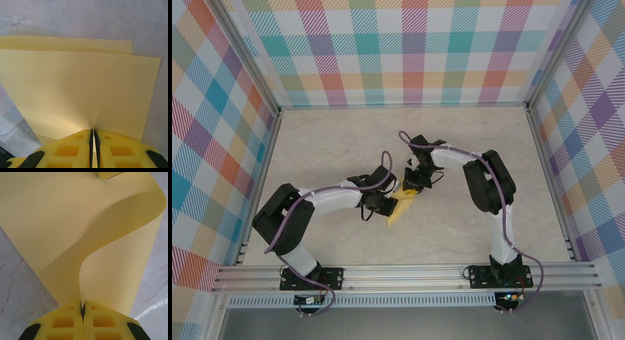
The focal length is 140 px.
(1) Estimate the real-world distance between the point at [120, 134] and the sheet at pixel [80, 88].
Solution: Best guess: 1.4 inches.
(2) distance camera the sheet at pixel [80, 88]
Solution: Approximately 2.8 inches.
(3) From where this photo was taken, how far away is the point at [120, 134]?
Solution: It's roughly 3.0 inches from the lens.
